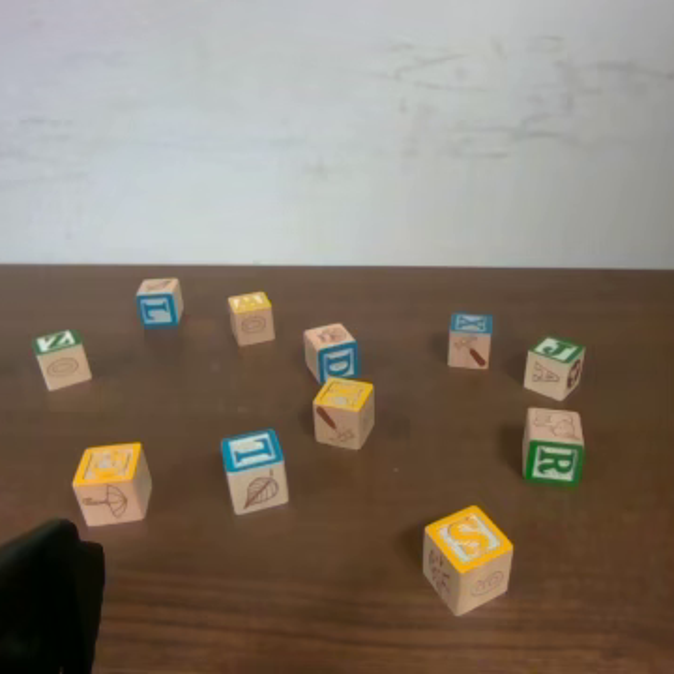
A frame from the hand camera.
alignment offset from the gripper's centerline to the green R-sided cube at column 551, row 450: 9.2 cm to the right, 12.7 cm down.
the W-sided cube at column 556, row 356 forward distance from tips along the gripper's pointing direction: 29.4 cm.
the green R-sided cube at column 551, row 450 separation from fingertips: 26.0 cm.
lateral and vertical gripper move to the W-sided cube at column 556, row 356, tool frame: 11.5 cm to the right, 11.1 cm down.
